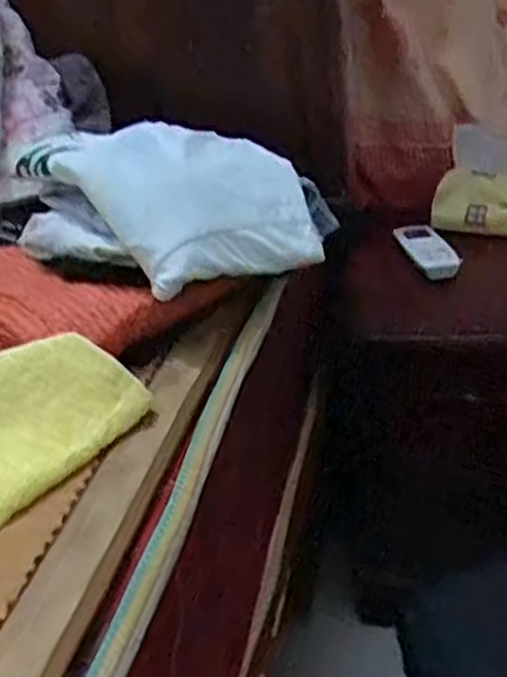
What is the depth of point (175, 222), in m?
0.774
